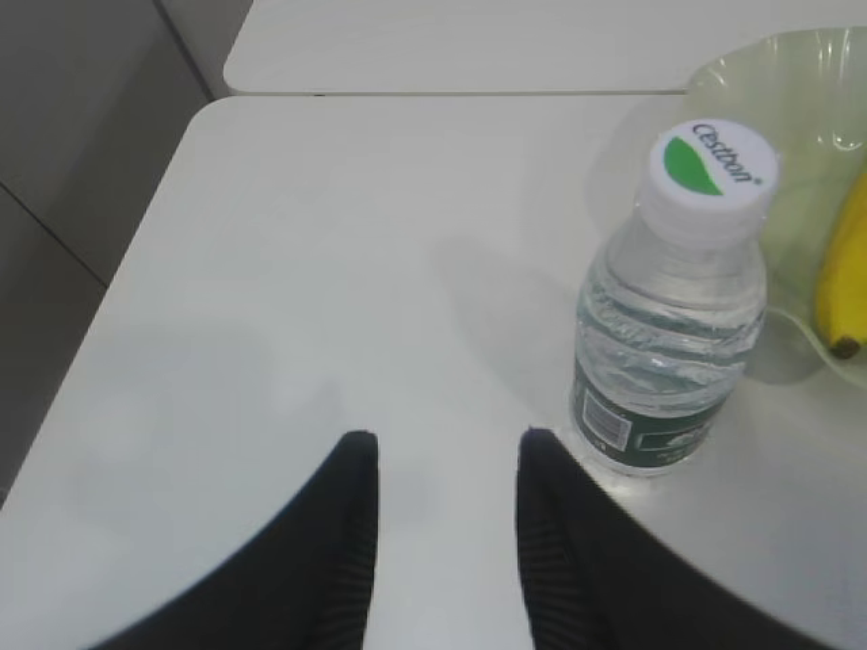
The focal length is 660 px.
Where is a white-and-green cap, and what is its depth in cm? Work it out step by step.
Position in the image: (709, 186)
Edges: (689, 247), (728, 122)
Span in the image = sqrt((728 - 689)**2 + (247 - 122)**2) = 131 px
Actual span ~ 3.3 cm
Depth = focal length * actual span / span in the image = 660 * 3.3 / 131 = 16.6 cm
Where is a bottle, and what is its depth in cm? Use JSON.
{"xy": [672, 298], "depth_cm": 19.5}
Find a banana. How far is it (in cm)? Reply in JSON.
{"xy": [841, 287], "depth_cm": 29.9}
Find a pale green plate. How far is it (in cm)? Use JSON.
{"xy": [795, 87], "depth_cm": 37.3}
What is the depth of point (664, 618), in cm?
6.6
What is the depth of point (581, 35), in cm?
47.8
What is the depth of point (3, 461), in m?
1.014
